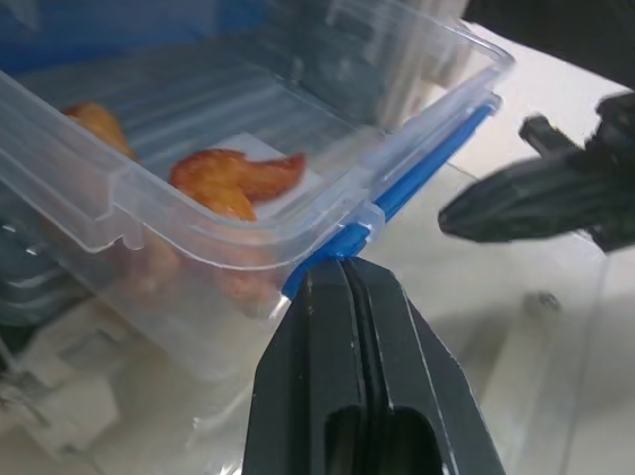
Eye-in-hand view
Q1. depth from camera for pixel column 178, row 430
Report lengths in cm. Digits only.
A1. 14.8

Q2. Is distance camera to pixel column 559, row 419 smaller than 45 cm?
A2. yep

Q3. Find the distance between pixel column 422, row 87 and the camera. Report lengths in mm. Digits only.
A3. 263

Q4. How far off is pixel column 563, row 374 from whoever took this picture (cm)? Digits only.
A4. 20.2

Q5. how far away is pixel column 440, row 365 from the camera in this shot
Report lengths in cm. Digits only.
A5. 6.4

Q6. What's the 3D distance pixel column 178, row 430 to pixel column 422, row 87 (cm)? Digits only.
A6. 22.0

